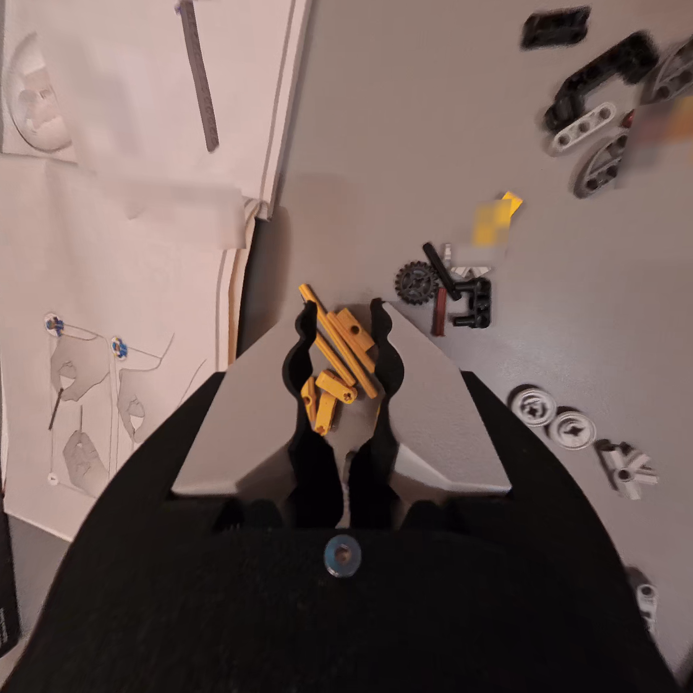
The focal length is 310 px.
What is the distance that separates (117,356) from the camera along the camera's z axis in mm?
192

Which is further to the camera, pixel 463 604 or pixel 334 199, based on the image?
pixel 334 199

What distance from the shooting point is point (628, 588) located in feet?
0.16

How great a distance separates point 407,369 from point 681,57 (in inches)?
6.39

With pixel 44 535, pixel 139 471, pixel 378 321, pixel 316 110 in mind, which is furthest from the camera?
pixel 44 535

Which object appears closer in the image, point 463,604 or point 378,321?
point 463,604

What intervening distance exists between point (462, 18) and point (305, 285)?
0.14 meters

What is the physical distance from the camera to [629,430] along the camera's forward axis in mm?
140

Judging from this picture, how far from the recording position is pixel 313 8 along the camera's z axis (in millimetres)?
148

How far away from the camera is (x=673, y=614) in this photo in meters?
0.14

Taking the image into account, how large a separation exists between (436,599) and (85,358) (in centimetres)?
24.6

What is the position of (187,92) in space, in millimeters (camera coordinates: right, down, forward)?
(-85, -137, 164)

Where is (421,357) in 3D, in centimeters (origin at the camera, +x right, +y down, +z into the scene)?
(2.5, 0.3, 10.2)

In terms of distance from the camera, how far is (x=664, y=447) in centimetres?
13.8

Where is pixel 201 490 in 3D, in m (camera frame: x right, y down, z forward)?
(-0.029, 0.029, 0.064)

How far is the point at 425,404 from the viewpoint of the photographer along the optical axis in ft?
0.28

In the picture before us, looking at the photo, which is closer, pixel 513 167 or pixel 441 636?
pixel 441 636

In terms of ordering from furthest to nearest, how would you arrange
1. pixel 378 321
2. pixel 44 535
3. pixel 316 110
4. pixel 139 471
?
pixel 44 535, pixel 316 110, pixel 378 321, pixel 139 471

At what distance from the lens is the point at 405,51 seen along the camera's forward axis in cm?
14.1

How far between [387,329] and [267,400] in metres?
0.05

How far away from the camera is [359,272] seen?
0.525ft

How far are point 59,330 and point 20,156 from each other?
0.11 m
